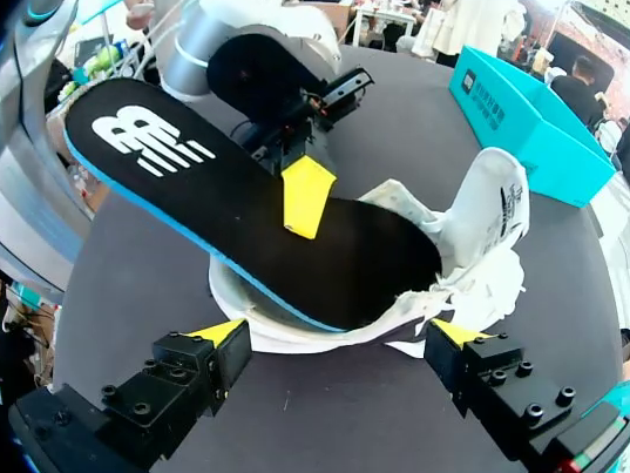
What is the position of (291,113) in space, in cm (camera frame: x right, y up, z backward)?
(-1.8, 8.5, -15.7)

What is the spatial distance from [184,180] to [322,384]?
191mm

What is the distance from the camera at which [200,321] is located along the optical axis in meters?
0.21

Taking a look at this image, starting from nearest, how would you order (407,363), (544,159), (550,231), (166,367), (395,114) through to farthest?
(166,367)
(407,363)
(544,159)
(550,231)
(395,114)

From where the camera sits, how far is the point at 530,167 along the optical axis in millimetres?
273

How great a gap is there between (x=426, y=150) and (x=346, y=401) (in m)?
0.36

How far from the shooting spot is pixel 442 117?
1.334 feet

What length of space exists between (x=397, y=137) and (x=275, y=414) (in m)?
0.40

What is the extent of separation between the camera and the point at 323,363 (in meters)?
0.20

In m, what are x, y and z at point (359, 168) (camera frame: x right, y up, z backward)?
(0.059, 0.091, -0.319)

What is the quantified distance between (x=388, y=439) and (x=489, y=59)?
0.77 metres

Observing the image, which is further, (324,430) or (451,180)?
(451,180)

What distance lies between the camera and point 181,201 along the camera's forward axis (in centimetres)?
8.6

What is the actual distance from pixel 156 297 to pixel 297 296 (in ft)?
0.66

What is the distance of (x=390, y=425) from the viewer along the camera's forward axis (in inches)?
6.54

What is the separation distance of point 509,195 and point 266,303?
0.15 metres

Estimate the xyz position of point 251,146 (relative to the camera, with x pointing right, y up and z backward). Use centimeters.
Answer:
(-5.3, 7.4, -19.0)

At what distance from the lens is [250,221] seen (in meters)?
0.11

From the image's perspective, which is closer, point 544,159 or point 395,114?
point 544,159

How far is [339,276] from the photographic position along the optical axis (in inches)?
5.53

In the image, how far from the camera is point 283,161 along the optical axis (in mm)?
141

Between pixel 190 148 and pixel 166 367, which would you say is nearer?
pixel 166 367

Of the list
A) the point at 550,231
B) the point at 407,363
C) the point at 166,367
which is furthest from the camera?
the point at 550,231
